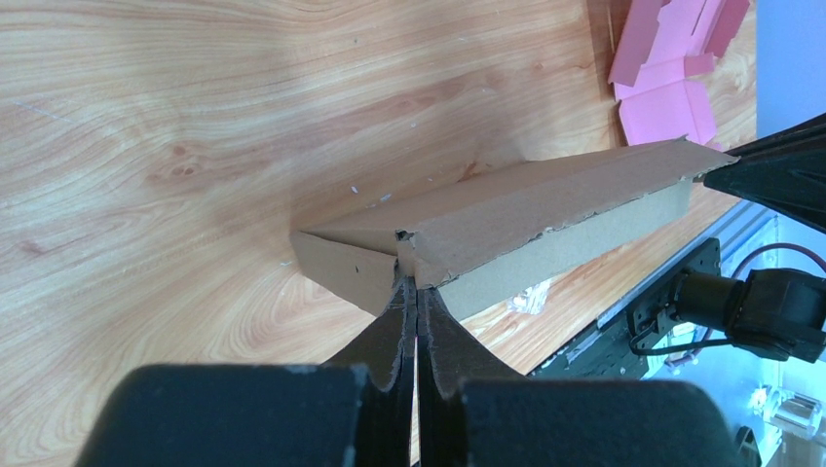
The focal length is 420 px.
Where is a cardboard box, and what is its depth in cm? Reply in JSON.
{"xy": [494, 233], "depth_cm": 15.9}
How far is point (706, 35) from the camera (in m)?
0.454
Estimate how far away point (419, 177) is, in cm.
30.1
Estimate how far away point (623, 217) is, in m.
0.200
